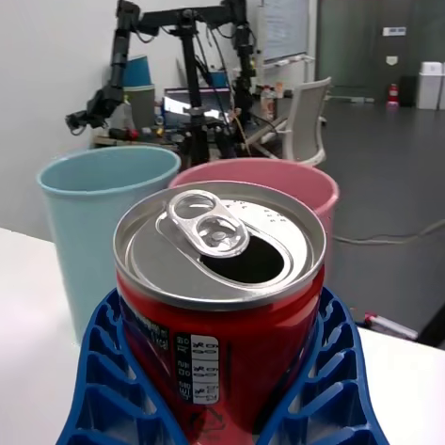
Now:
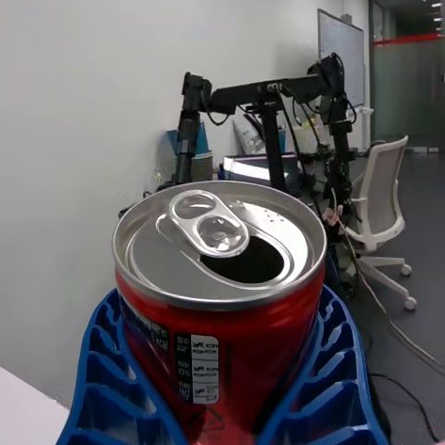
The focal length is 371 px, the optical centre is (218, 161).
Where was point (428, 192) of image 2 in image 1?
[357, 136]
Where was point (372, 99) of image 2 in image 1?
[318, 49]
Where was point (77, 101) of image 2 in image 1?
[24, 28]
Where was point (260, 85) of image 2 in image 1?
[179, 11]
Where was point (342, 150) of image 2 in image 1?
[245, 69]
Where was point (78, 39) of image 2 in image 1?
out of view
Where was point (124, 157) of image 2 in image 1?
[71, 85]
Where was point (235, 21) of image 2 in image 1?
out of view
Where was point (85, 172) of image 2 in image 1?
[34, 96]
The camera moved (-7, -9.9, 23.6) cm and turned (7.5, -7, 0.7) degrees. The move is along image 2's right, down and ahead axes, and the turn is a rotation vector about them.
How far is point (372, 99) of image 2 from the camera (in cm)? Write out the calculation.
In image 1: (318, 49)
Lens distortion: small
Without the rotation = (318, 49) rotated by (-7.5, 7, -0.7) degrees = (363, 95)
Disparity in x = 363 − 372 = -9 px, too small to triangulate
Depth by eye ≈ 656.6 cm
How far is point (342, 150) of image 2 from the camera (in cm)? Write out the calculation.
In image 1: (245, 69)
Lens distortion: small
Without the rotation = (245, 69) rotated by (-7.5, 7, -0.7) degrees = (289, 118)
Disparity in x = 289 − 342 = -53 px
Pixels from centre = 289 − 218 = 71 px
Depth = (focal length × move right − pixels from centre × move ahead) / disparity = (371 × (-7) − 71 × 23.6) / (-53) = (-2597 − 1675.6) / (-53) = -4272.6 / (-53) = 80.6 cm
